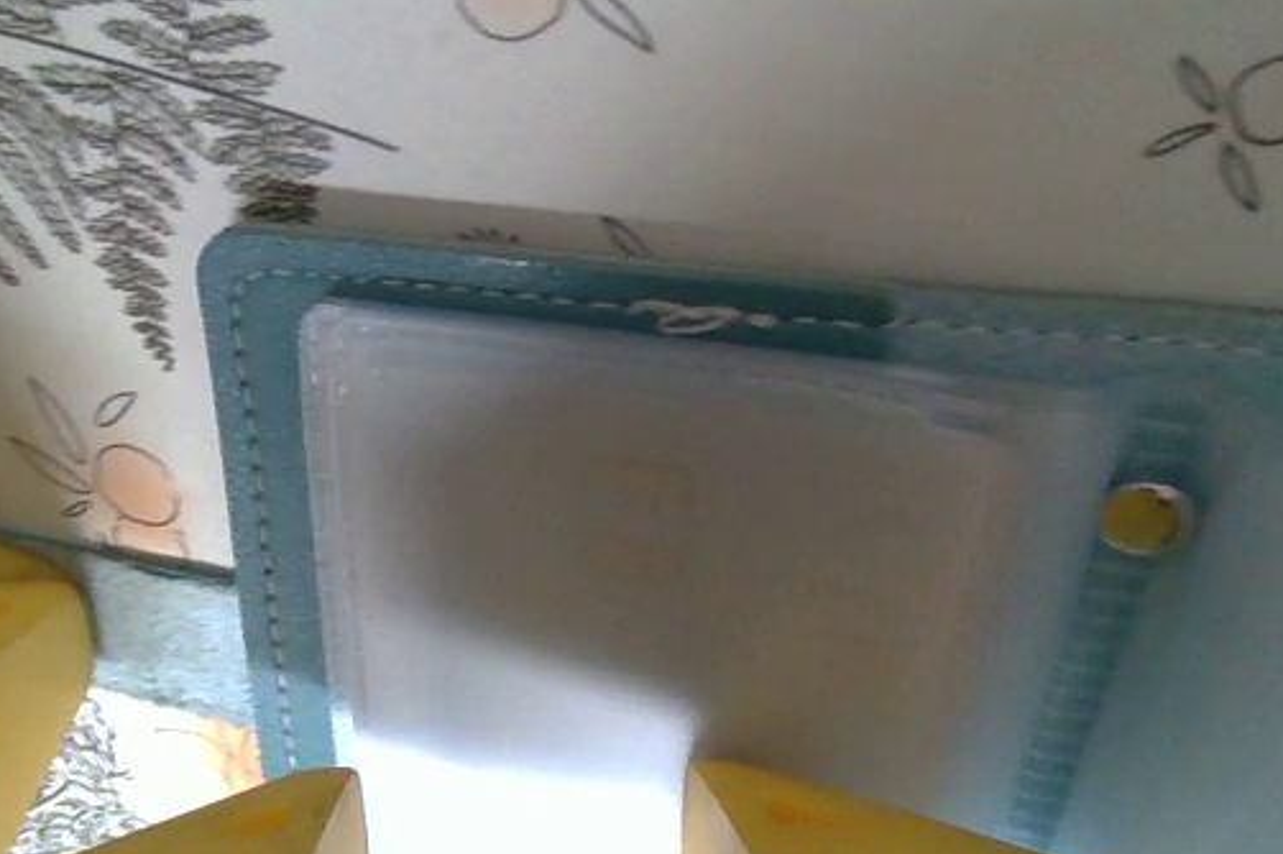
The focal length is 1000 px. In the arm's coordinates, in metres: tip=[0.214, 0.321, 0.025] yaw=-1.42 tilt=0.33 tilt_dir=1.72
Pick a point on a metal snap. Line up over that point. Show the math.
Metal snap: at (1146, 512)
Going straight down, the gripper lands at: (551, 751)
Offset right in the picture: about 0.047 m
Offset up in the picture: about 0.033 m
Picture right, in the arm's axes = (cos(yaw), sin(yaw)) = (cos(-1.42), sin(-1.42)) = (0.150, -0.989)
Picture up, in the arm's axes = (-sin(yaw), cos(yaw)) = (0.989, 0.150)
Move = offset right * picture right + offset up * picture up = 0.047 * (0.150, -0.989) + 0.033 * (0.989, 0.150) = (0.040, -0.042) m
Goal = tip + move = (0.214, 0.321) + (0.040, -0.042) = (0.254, 0.279) m
Distance to move = sqrt(0.040^2 + (-0.042)^2) = 0.058 m
Lined up before the move (within 0.02 m)? 0.058 >= 0.02, so no
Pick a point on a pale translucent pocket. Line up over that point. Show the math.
Pale translucent pocket: at (663, 510)
Going straight down, the gripper lands at: (551, 751)
Offset right in the picture: about 0.009 m
Offset up in the picture: about 0.029 m
Picture right, in the arm's axes = (cos(yaw), sin(yaw)) = (cos(-1.42), sin(-1.42)) = (0.150, -0.989)
Picture up, in the arm's axes = (-sin(yaw), cos(yaw)) = (0.989, 0.150)
Move = offset right * picture right + offset up * picture up = 0.009 * (0.150, -0.989) + 0.029 * (0.989, 0.150) = (0.030, -0.005) m
Goal = tip + move = (0.214, 0.321) + (0.030, -0.005) = (0.244, 0.316) m
Distance to move = sqrt(0.030^2 + (-0.005)^2) = 0.030 m
Lined up before the move (within 0.02 m)? 0.030 >= 0.02, so no
